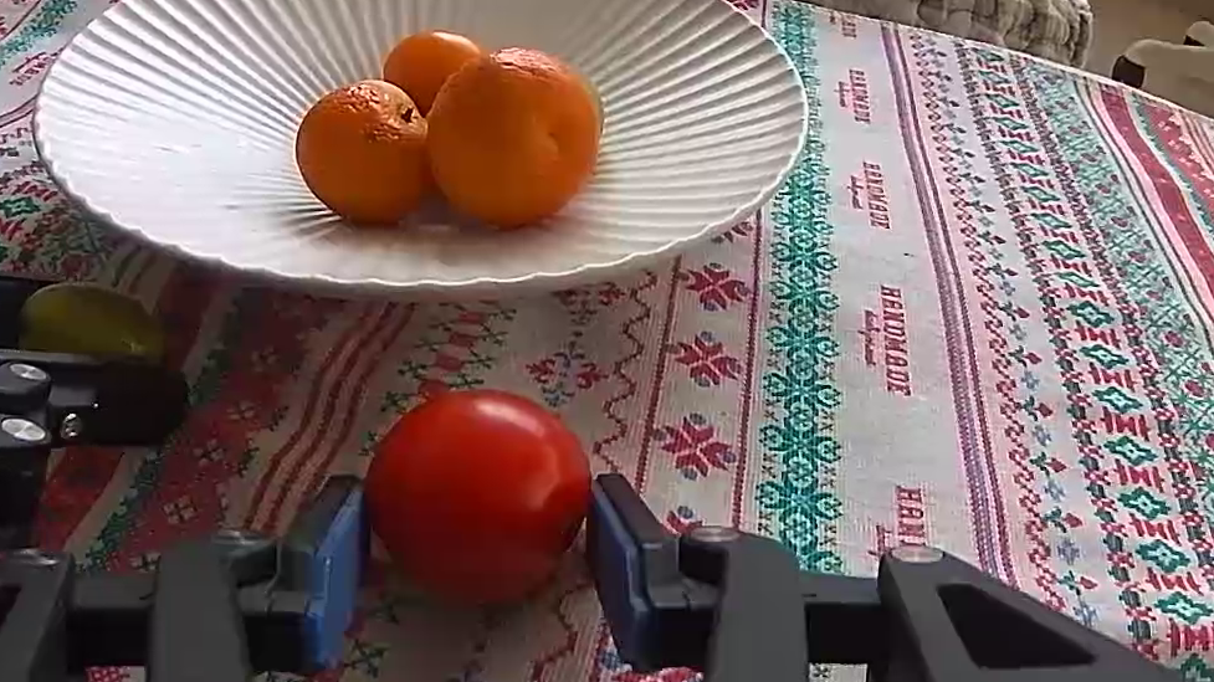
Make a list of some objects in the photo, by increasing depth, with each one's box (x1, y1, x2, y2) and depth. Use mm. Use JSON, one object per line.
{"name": "orange fruit", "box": [427, 48, 601, 229], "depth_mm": 206}
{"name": "orange fruit", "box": [294, 81, 429, 225], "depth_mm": 219}
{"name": "orange fruit", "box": [380, 31, 486, 114], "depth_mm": 263}

